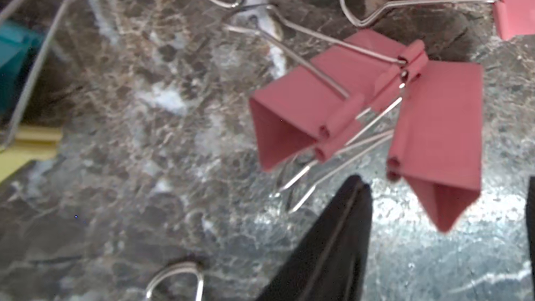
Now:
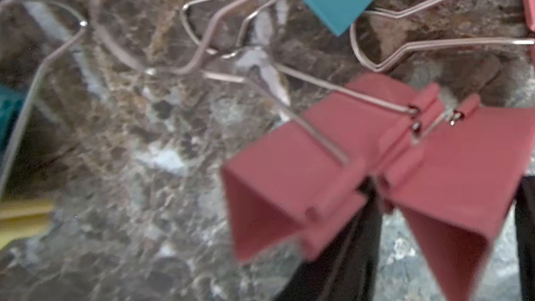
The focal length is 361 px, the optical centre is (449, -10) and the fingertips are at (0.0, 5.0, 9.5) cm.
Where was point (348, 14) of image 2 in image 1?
out of view
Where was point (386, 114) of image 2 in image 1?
[378, 63]
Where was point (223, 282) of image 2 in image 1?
[213, 217]
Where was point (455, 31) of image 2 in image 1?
out of view
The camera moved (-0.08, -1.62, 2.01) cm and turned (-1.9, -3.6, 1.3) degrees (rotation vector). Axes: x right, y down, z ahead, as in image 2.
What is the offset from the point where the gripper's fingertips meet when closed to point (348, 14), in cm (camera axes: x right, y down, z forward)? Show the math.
Match in image 1: out of view, so can't triangulate
Estimated depth ~ 9.7 cm
Right of the camera = (x - centre x) * depth / focal length = (348 - 449) * 9.7 / 361 = -2.7 cm
Down from the camera = (y - centre y) * depth / focal length = (14 - (-10)) * 9.7 / 361 = 0.6 cm
From the fingertips = (right, down, depth) - fingertips = (-2.7, 0.6, 9.7) - (0.0, 5.0, 9.5) = (-2.7, -4.4, 0.2) cm
Would closing now pinch that exact spot? no
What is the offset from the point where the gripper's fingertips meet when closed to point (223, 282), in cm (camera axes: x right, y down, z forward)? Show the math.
Match in image 1: (213, 217)
Lens distortion: small
With the camera's turn undone = (213, 217) rotated by (1.9, 3.6, -1.3) degrees = (253, 197)
Disparity in y = 197 - 282 = -85 px
Pixels from centre = 197 - (-10) = 207 px
Depth = (focal length * move down - pixels from centre * move ahead) / disparity = (361 * (-1.62) - 207 * 2.01) / (-85) = (-584.82 - 416.07) / (-85) = -1000.89 / (-85) = 11.8 cm
Right of the camera ~ -7.4 cm
Down from the camera ~ 9.0 cm
From the fingertips = (right, down, depth) - fingertips = (-7.4, 9.0, 11.8) - (0.0, 5.0, 9.5) = (-7.4, 4.0, 2.3) cm
Would closing now pinch that exact spot? no
